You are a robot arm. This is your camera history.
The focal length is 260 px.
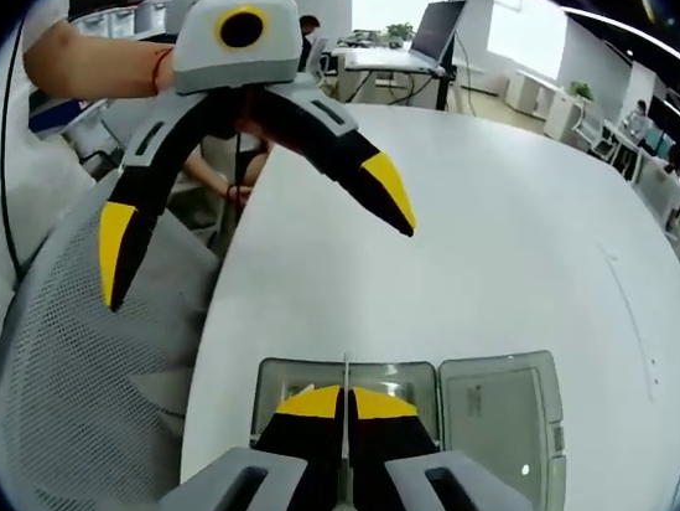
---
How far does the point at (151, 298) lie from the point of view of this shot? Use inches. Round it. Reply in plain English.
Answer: The point at (151, 298) is at a depth of 8 inches.
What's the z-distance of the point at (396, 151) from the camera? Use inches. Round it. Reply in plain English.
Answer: Relative to the camera, the point at (396, 151) sits at a depth of 16 inches.
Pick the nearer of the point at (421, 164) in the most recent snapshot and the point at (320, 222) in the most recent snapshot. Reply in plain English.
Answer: Between the point at (320, 222) in the most recent snapshot and the point at (421, 164) in the most recent snapshot, the nearer to the camera turns out to be the point at (320, 222) in the most recent snapshot.
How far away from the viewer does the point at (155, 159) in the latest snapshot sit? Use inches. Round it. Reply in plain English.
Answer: The point at (155, 159) in the latest snapshot appears at a camera distance of 4 inches.
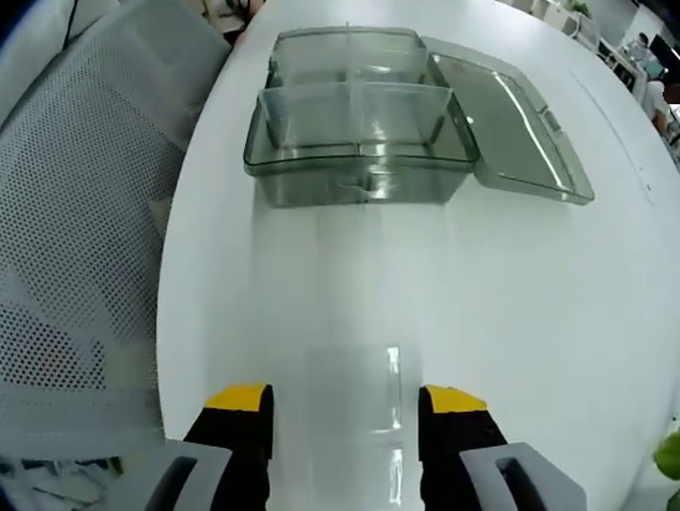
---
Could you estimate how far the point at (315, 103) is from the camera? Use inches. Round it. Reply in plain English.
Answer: From the viewpoint of this photo, the point at (315, 103) is 5 inches away.
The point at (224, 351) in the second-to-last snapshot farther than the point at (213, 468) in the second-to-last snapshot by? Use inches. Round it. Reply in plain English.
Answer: The depth of the point at (224, 351) in the second-to-last snapshot exceeds that of the point at (213, 468) in the second-to-last snapshot by 6 inches.
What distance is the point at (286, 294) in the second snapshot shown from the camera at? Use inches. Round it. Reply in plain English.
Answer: From where the picture was taken, the point at (286, 294) in the second snapshot shown is about 6 inches away.
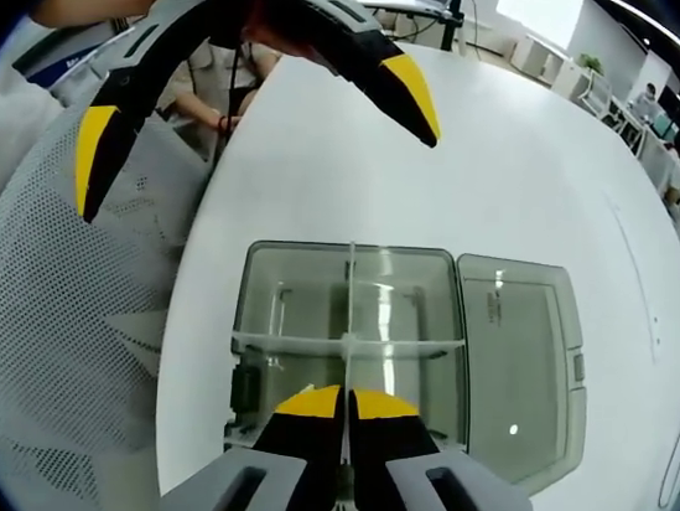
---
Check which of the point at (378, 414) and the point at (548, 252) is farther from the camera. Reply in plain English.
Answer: Between the point at (378, 414) and the point at (548, 252), the greater distance from the camera belongs to the point at (548, 252).
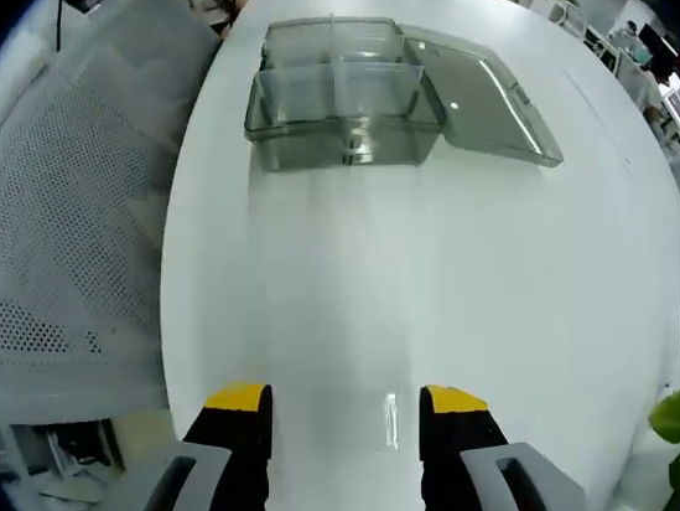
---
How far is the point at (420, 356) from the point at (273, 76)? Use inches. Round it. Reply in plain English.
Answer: Measured in 3D, the distance from the point at (420, 356) to the point at (273, 76) is 8 inches.
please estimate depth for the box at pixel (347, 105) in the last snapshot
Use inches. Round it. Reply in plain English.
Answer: The box at pixel (347, 105) in the last snapshot sits 7 inches from the camera.
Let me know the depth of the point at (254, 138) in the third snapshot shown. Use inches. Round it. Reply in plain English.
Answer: From the look of it, the point at (254, 138) in the third snapshot shown is 10 inches from the camera.
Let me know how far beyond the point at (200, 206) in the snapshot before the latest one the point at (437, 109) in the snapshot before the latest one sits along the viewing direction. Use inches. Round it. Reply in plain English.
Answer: Seen from the camera, the point at (437, 109) in the snapshot before the latest one lies further off than the point at (200, 206) in the snapshot before the latest one by about 3 inches.
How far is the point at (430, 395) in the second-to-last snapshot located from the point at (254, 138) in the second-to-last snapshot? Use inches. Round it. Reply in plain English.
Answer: The vector from the point at (430, 395) in the second-to-last snapshot to the point at (254, 138) in the second-to-last snapshot has a length of 11 inches.
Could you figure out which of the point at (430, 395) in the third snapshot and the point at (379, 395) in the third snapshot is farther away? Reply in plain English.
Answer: Between the point at (430, 395) in the third snapshot and the point at (379, 395) in the third snapshot, the object deeper in the scene is the point at (430, 395) in the third snapshot.
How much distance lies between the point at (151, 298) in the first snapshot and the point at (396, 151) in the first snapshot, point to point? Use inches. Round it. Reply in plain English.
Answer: The Euclidean distance from the point at (151, 298) in the first snapshot to the point at (396, 151) in the first snapshot measures 16 inches.
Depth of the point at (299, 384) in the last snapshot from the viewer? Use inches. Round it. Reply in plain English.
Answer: The point at (299, 384) in the last snapshot is at a depth of 5 inches.
